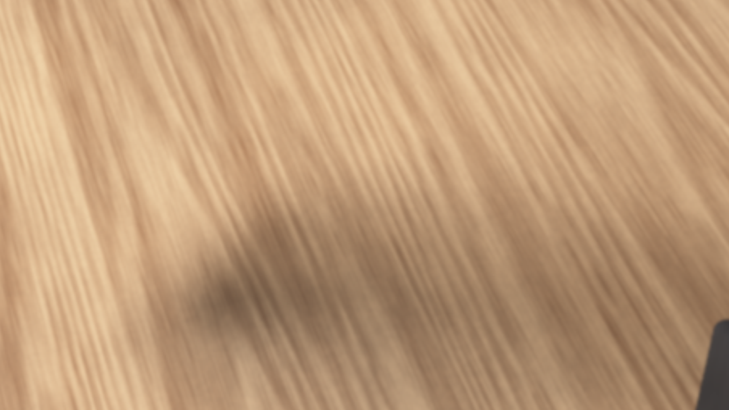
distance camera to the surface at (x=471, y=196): 4.7 inches
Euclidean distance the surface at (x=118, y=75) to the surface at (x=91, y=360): 2.0 inches
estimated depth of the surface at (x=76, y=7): 5.6 inches
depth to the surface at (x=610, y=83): 4.8 inches
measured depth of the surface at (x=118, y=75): 5.4 inches
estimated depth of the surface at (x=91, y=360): 4.7 inches
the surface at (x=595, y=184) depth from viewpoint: 4.6 inches
